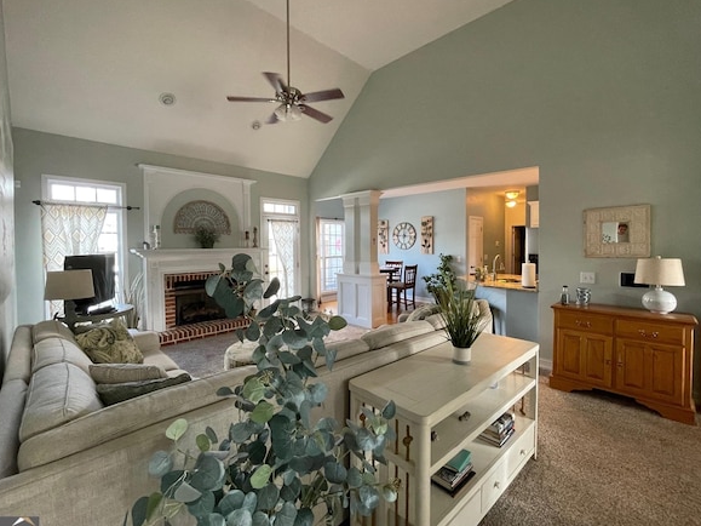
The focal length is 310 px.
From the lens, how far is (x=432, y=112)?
4527 mm

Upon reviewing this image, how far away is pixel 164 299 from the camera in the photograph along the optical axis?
4705 millimetres

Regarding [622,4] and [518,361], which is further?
[622,4]

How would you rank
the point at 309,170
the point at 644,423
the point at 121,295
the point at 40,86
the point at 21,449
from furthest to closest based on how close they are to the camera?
the point at 309,170 > the point at 121,295 > the point at 40,86 > the point at 644,423 > the point at 21,449

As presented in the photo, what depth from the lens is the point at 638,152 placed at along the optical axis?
3.09 m

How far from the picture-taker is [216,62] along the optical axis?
3930mm

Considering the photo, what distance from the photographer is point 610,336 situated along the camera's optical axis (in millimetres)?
2933

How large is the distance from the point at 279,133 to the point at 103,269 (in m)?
3.41

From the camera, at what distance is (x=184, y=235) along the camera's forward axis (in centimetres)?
509

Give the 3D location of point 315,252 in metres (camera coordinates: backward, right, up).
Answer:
(-6.96, -0.80, 0.24)

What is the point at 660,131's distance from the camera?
2.98m

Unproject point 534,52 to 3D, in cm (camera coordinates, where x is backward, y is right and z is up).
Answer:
(-360, 209, 241)

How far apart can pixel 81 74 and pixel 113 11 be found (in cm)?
87

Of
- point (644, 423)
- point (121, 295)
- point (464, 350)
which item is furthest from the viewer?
point (121, 295)

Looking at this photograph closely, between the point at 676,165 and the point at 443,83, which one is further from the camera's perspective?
the point at 443,83

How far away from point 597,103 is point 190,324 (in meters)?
6.03

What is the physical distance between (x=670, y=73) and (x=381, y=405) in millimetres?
3912

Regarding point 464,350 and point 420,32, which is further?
point 420,32

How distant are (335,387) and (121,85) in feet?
14.8

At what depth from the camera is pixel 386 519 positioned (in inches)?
57.1

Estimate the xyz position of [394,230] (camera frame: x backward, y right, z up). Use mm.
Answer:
(-8125, 1101, 841)

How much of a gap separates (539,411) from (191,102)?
17.8 ft

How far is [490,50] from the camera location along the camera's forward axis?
3902 millimetres
